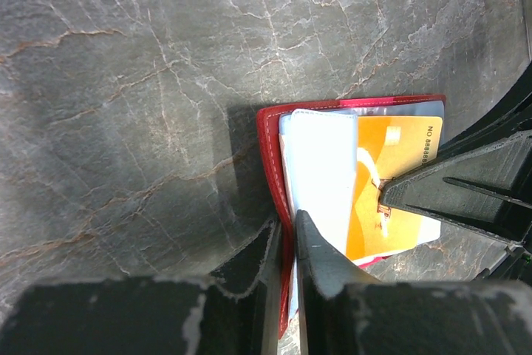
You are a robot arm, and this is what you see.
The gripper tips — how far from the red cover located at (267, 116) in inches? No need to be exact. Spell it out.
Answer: two inches
